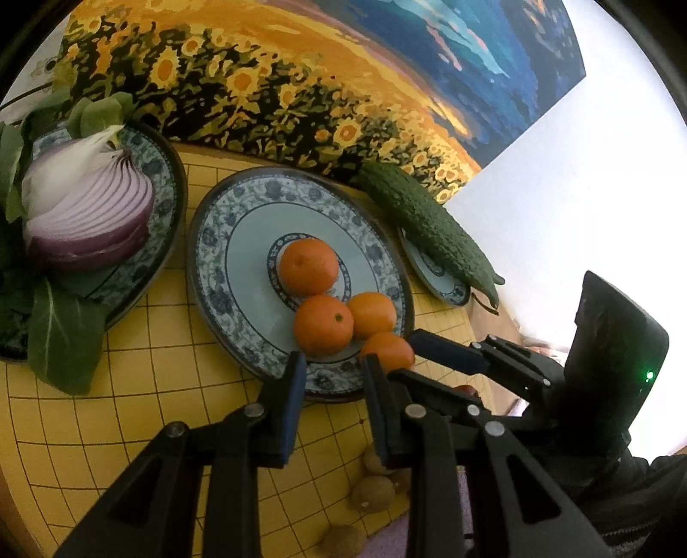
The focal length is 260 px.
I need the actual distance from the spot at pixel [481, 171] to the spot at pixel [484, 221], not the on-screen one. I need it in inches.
They're about 3.6 in apart.
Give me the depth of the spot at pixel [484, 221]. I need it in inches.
Roughly 15.1 in.
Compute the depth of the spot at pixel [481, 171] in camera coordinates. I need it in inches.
About 12.9 in.
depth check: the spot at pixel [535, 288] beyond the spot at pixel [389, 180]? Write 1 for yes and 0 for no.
1
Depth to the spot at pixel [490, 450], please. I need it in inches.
Close to 2.2 in.
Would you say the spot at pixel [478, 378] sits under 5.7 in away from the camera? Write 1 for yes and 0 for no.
0
